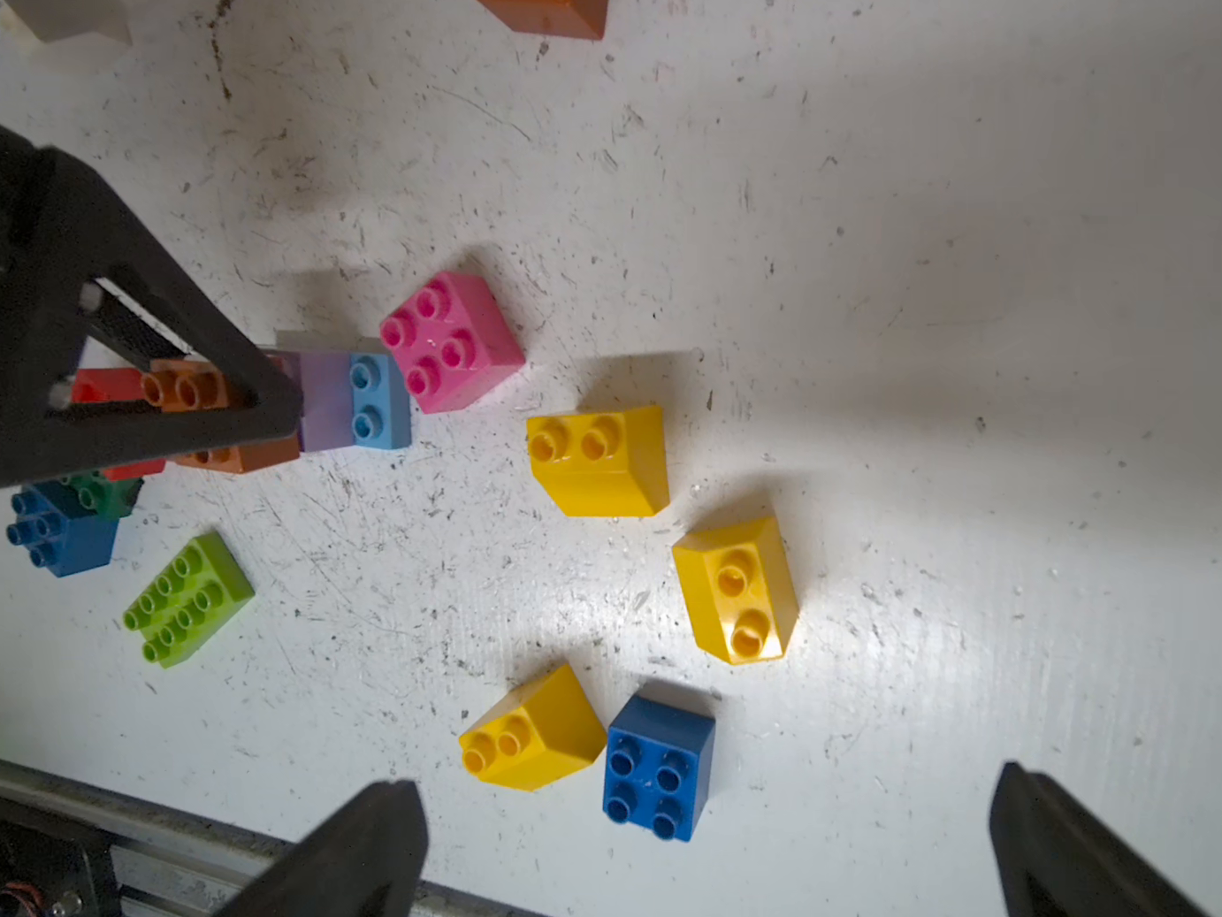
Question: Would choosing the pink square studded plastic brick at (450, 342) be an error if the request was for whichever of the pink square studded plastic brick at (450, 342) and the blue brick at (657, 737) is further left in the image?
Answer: no

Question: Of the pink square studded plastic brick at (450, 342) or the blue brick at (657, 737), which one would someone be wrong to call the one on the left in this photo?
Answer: the blue brick

